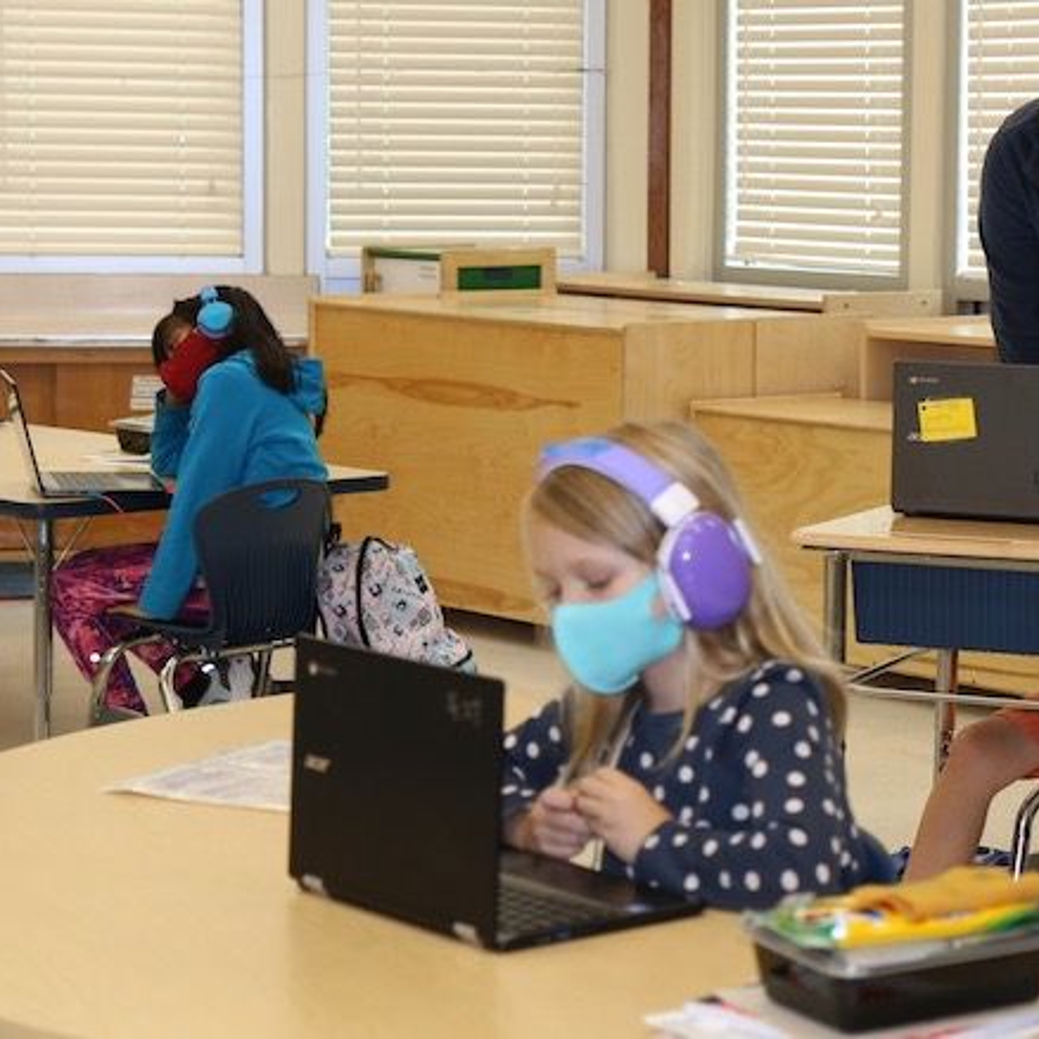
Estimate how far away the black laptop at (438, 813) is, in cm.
213.5
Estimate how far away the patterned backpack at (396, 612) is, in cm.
482.8
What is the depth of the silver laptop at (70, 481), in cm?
501.2
